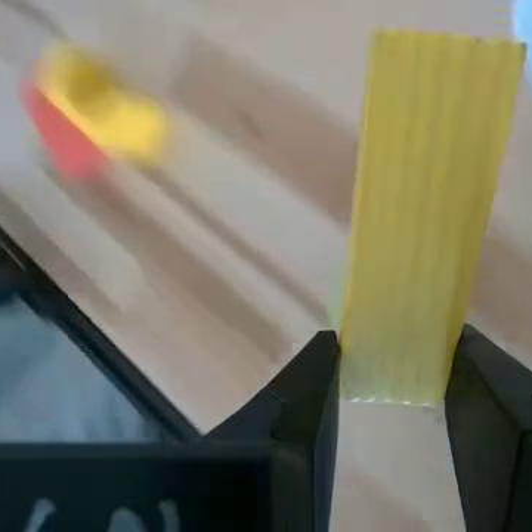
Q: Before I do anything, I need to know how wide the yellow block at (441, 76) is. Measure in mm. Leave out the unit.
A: 22
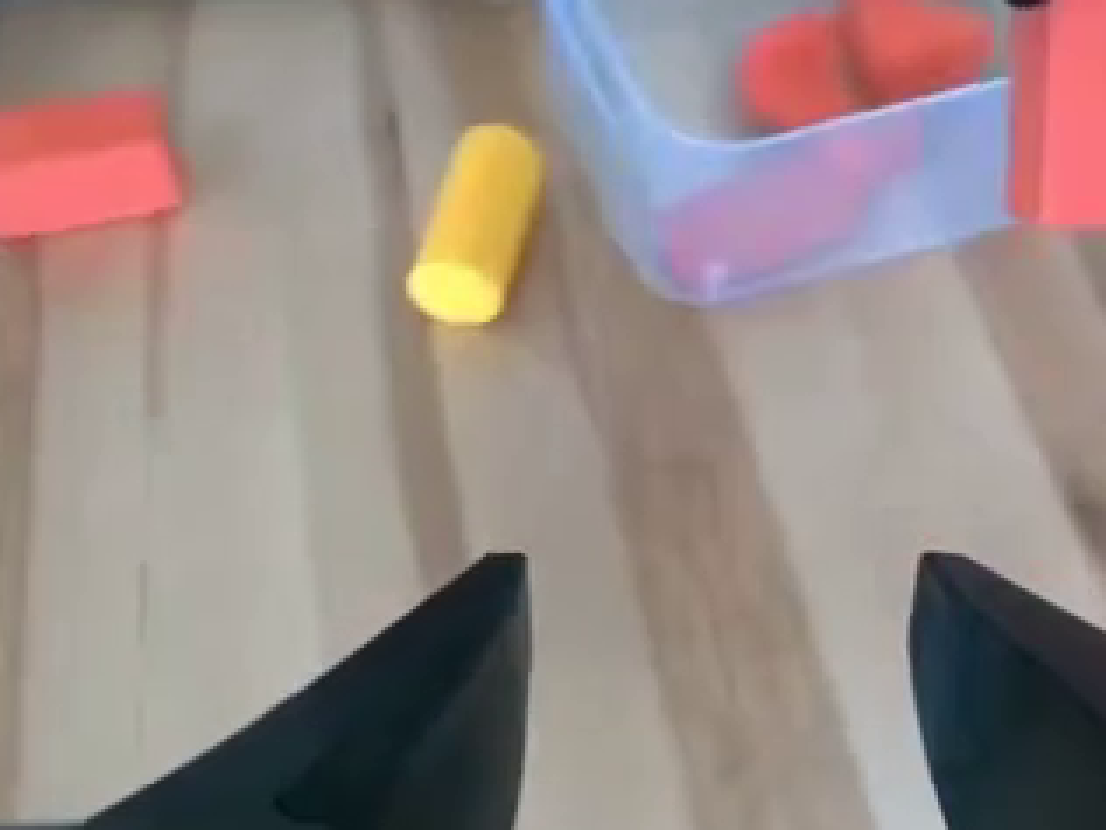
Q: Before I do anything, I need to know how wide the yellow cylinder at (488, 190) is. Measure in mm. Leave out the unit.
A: 29
